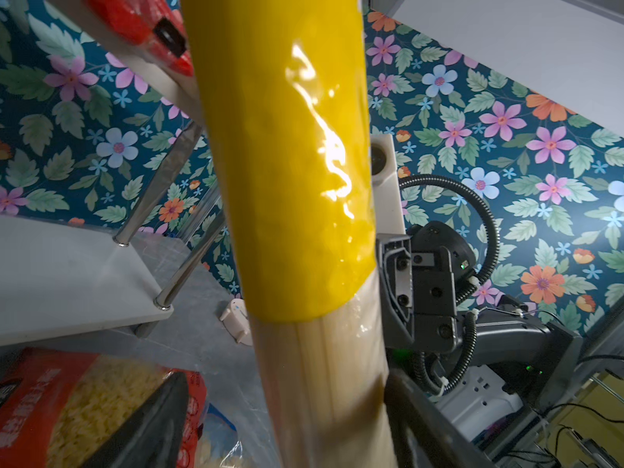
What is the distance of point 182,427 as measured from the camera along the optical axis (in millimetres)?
82

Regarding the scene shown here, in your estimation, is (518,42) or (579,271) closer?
(579,271)

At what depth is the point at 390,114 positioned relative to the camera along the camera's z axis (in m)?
0.792

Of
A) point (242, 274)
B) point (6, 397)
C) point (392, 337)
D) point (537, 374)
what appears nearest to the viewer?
point (242, 274)

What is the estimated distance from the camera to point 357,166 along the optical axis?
7.1 cm

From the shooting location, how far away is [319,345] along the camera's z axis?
74 mm

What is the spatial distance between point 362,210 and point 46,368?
0.370 metres

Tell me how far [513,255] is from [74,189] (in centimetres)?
103.3

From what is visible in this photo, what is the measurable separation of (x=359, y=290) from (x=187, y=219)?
922mm

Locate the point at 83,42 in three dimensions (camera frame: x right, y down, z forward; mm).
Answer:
(-375, -294, 398)

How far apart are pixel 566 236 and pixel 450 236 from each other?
25.02 inches

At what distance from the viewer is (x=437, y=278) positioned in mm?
187

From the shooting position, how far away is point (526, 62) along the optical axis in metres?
0.741

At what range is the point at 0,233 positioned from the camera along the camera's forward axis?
0.304 meters

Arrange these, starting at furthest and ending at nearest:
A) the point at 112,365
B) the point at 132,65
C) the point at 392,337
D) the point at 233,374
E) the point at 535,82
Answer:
the point at 535,82, the point at 233,374, the point at 112,365, the point at 132,65, the point at 392,337

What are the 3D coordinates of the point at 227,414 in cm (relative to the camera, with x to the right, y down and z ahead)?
(-14.8, 29.3, 43.8)

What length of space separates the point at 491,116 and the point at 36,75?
0.973 metres

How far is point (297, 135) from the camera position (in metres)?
0.057

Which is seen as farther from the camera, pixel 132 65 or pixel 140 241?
pixel 140 241

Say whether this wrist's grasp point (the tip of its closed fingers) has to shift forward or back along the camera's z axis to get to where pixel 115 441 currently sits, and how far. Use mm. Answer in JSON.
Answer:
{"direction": "back", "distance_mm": 37}

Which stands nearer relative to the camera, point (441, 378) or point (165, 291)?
point (441, 378)

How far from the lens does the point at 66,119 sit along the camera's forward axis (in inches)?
17.22

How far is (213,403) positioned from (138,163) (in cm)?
53.4

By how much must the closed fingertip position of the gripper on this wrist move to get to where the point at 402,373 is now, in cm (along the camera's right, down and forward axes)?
(4.1, -0.6, 0.2)

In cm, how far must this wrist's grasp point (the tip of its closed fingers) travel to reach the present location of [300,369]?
2.3

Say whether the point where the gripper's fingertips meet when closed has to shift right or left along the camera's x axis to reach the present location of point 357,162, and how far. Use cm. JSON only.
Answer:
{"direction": "right", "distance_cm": 2.1}

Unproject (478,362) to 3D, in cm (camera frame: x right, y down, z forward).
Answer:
(22.0, 16.0, 36.6)
